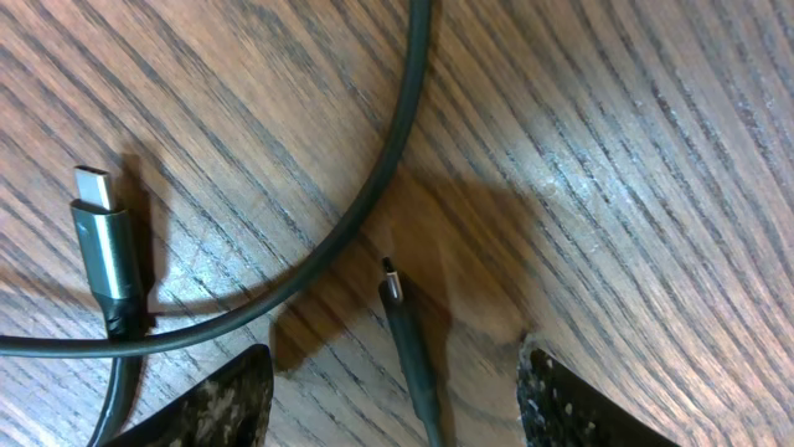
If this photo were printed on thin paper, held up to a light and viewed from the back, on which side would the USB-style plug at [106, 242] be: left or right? right
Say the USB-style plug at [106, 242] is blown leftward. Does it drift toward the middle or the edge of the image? the edge
